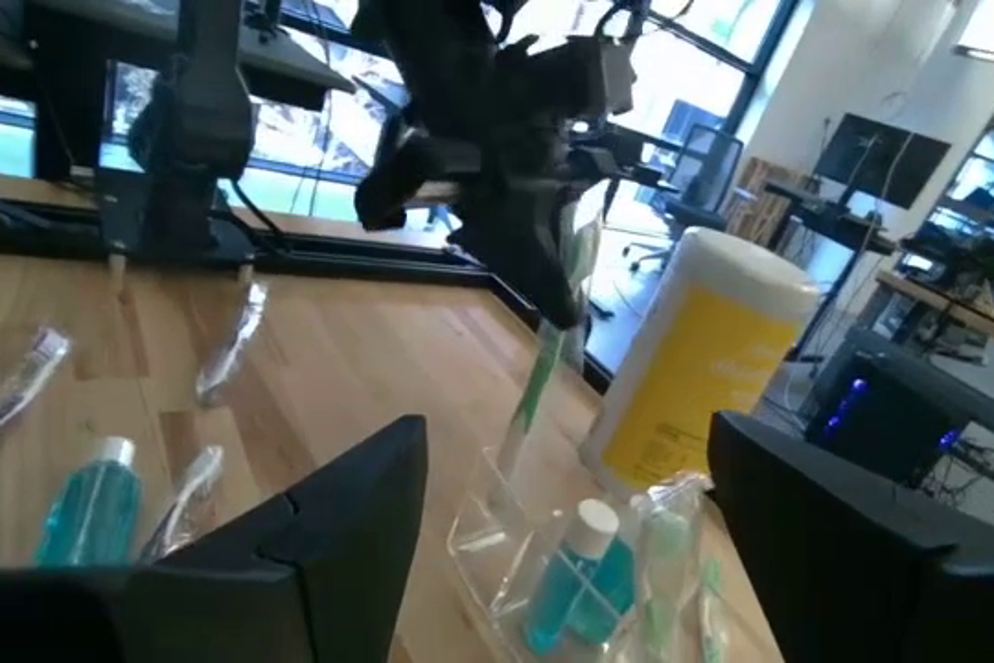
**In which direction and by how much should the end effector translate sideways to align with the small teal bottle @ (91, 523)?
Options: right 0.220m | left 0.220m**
left 0.220m

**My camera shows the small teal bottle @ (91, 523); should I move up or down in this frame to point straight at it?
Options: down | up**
down

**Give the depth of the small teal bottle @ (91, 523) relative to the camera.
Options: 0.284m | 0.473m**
0.284m

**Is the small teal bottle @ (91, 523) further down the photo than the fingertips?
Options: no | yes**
yes

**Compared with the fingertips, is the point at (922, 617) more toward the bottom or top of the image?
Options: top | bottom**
bottom

